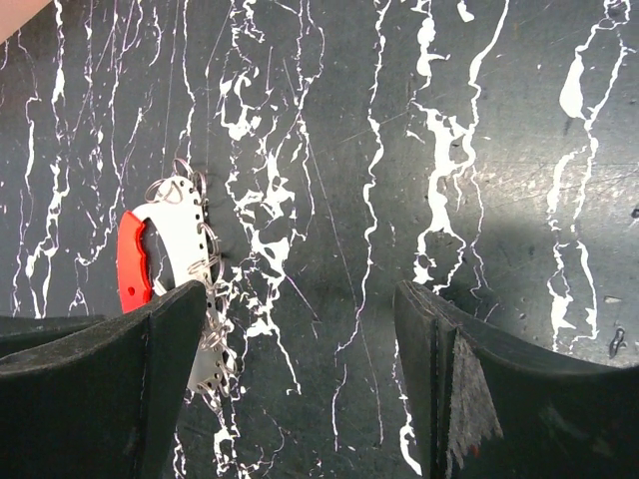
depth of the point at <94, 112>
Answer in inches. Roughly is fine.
12 in.
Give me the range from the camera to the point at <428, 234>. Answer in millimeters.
204 mm.
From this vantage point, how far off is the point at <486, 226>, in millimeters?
192 mm.
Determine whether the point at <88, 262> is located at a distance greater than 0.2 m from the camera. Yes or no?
Yes.
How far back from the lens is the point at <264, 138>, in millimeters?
242 mm.
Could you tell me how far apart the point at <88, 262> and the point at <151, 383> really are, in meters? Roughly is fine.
0.27 m.
